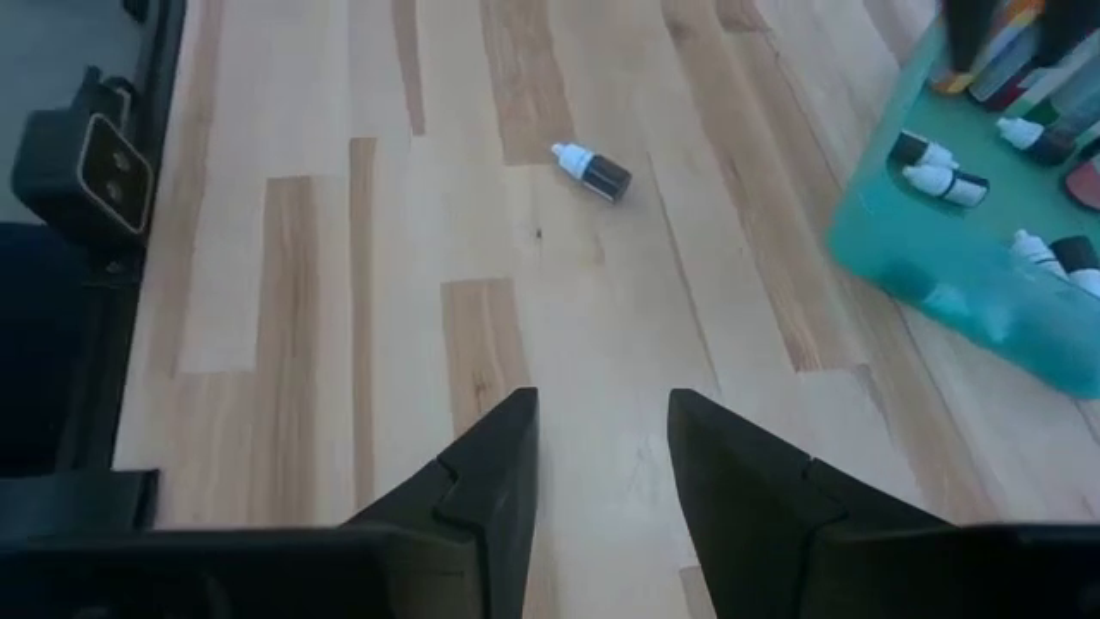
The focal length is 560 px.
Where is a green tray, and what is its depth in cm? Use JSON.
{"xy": [925, 246], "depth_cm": 28.1}
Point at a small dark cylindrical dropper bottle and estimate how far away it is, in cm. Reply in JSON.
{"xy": [590, 165], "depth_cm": 31.4}
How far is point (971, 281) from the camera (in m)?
0.282
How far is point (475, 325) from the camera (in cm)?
28.1
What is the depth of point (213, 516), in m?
0.229
